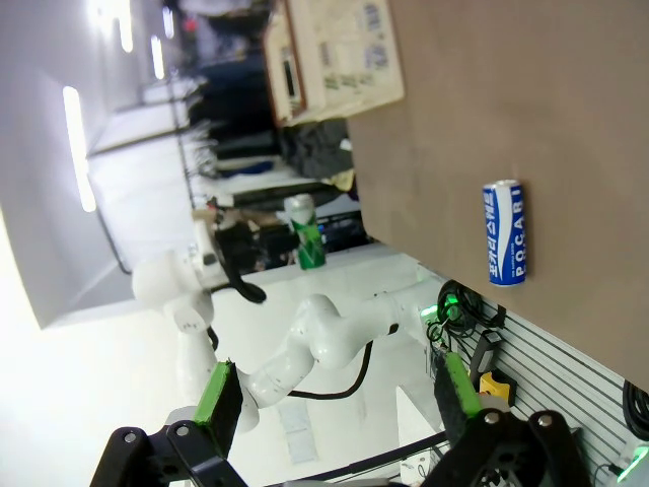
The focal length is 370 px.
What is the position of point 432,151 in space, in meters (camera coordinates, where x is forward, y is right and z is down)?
(0.623, 0.194, -0.168)

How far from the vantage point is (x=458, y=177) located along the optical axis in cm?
56.5

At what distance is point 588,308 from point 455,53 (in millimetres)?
398

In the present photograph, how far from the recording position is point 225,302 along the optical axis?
5.563ft

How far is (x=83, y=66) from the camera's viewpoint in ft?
4.93

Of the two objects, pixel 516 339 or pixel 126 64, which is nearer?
pixel 516 339

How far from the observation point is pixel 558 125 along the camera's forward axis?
0.34 metres

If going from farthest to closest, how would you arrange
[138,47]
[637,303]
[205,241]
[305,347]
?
[138,47]
[305,347]
[205,241]
[637,303]

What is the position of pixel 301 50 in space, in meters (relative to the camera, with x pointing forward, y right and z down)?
(0.583, -0.038, -0.342)

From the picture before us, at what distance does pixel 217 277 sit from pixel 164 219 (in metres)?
1.32

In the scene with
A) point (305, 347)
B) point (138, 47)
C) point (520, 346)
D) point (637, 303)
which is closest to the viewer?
point (637, 303)

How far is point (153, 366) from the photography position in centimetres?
157.2

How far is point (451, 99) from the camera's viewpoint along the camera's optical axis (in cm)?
52.3

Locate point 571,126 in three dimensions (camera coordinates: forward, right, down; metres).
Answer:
(0.320, 0.267, -0.129)

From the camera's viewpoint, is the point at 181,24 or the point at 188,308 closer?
the point at 188,308

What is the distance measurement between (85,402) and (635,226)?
7.057 feet

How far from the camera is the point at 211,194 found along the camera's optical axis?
5.785 feet

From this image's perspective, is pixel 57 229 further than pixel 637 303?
Yes

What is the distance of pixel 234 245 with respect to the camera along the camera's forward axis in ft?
2.06

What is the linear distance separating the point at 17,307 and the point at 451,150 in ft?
6.44

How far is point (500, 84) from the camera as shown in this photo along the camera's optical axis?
1.342 feet

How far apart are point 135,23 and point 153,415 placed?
2047mm

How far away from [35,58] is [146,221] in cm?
121.4
